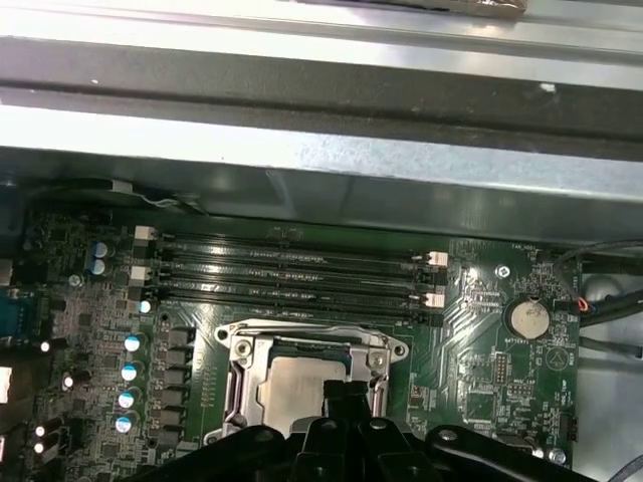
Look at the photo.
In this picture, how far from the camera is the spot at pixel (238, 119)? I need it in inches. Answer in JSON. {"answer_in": 2.6}
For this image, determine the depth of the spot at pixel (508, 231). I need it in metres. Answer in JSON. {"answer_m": 0.185}
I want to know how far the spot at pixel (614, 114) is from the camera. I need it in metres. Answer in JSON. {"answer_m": 0.065}
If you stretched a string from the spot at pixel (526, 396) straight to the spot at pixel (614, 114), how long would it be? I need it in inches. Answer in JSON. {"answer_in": 7.4}
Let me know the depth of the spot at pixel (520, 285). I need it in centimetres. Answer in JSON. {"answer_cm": 21.3}
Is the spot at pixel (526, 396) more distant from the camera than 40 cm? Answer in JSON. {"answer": false}
